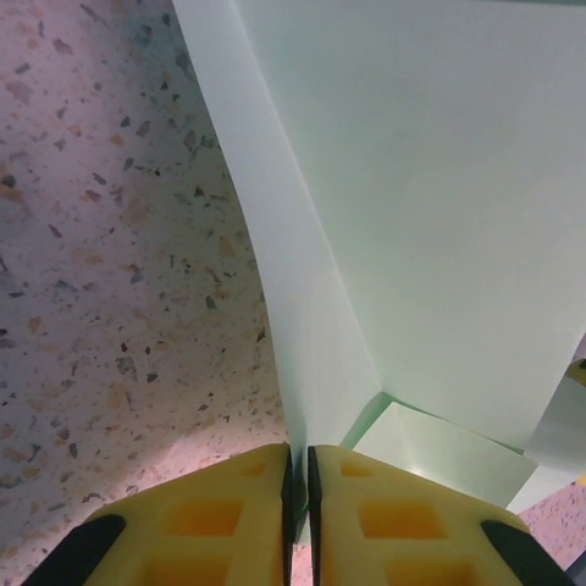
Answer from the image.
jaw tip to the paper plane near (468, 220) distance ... 0.06 meters
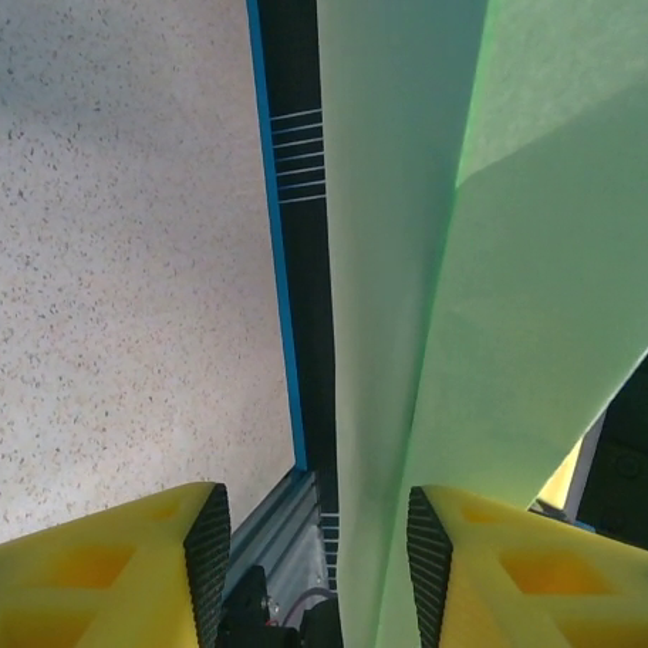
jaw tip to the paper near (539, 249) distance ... 0.05 meters
